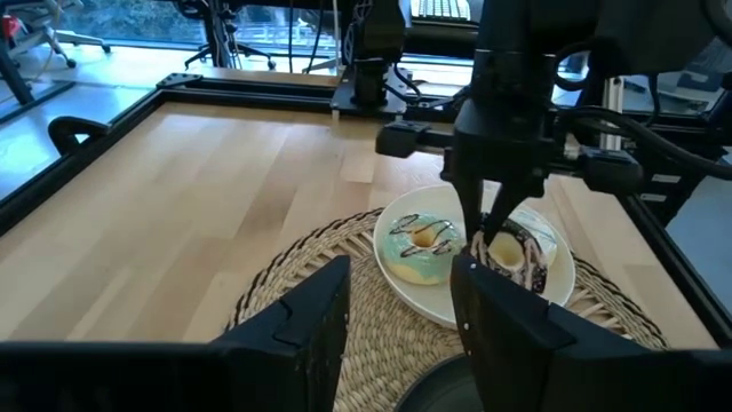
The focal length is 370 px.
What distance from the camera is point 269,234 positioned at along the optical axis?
16.17 inches

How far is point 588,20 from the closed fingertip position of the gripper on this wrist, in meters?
0.17

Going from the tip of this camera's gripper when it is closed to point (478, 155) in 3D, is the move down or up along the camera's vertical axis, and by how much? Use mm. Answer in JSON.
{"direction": "up", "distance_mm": 54}

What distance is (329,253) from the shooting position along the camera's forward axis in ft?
1.27

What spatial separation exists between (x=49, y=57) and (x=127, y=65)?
0.60 meters

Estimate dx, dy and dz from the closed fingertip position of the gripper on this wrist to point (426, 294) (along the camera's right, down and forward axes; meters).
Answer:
(0.042, 0.059, 0.231)

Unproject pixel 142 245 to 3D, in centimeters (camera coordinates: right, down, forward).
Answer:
(-24.1, 3.8, 39.0)

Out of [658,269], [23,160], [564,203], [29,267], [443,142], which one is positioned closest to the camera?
[443,142]

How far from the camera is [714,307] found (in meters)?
0.35

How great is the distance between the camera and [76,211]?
426mm

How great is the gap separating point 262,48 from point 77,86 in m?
1.34

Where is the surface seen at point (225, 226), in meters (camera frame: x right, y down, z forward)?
(-0.162, 0.018, 0.418)

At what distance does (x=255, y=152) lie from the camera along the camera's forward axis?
53.9 centimetres

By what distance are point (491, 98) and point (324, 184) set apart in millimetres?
276

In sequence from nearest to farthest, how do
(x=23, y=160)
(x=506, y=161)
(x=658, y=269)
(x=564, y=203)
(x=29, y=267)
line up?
(x=506, y=161), (x=29, y=267), (x=658, y=269), (x=564, y=203), (x=23, y=160)

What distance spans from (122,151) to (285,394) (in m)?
0.60

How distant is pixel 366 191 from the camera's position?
478 mm

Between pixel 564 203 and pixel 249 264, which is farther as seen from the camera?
pixel 564 203

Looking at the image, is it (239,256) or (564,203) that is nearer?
(239,256)

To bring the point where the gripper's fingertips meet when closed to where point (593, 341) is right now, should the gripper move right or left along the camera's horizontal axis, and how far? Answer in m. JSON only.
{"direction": "right", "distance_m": 0.027}

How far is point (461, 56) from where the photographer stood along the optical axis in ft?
2.77

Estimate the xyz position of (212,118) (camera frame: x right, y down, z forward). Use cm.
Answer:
(-26.1, -15.2, 61.3)

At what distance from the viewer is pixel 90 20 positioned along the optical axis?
9.714 feet

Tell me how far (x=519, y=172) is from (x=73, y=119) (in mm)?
584

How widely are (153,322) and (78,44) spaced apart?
384.8 centimetres

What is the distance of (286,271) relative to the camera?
36.6 cm

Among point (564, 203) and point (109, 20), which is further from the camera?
point (109, 20)
